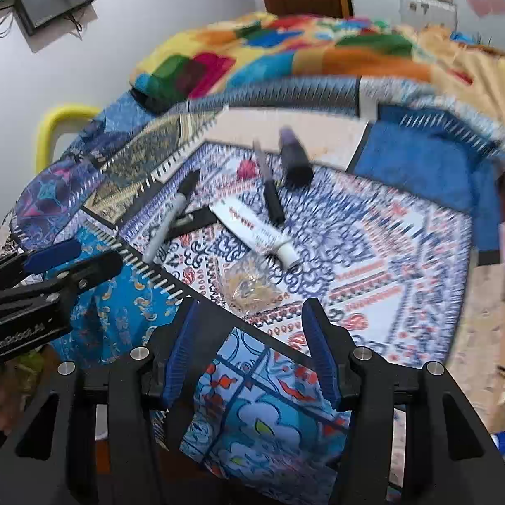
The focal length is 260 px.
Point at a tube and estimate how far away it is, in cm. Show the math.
Pixel: (255, 233)
Edges: (245, 245), (263, 220)
Span in the image = √((263 − 245)² + (245 − 220)²) = 31 px
Actual span ≈ 2.5 cm
Distance = focal length × actual span ÷ span in the image = 260 × 2.5 ÷ 31 = 21.0 cm
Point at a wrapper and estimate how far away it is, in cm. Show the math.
Pixel: (249, 286)
Edges: (225, 301), (268, 275)
Span in the image = √((268 − 225)² + (301 − 275)²) = 50 px
Actual span ≈ 3.7 cm
Distance = focal length × actual span ÷ span in the image = 260 × 3.7 ÷ 50 = 19.2 cm
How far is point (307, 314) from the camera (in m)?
0.112
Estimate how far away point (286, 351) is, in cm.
15.5
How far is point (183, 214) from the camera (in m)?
0.244
